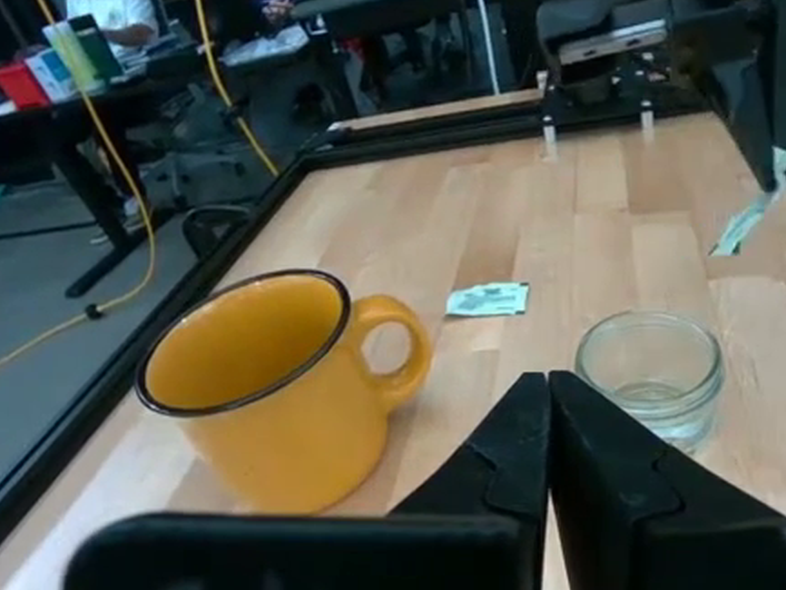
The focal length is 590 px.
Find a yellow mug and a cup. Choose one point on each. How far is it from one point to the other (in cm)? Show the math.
Yellow mug: at (253, 371), depth ≈ 35.1 cm
Cup: at (648, 358), depth ≈ 32.7 cm
Offset in the image plane ≈ 23.0 cm
Depth offset = 35.1 - 32.7 = 2.4 cm
Straight-line distance = √(offset in the image plane² + depth offset²) = √(23.0² + 2.4²) = 23.1 cm
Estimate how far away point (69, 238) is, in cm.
328.1
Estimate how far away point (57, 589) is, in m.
0.318
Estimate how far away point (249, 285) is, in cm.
34.4
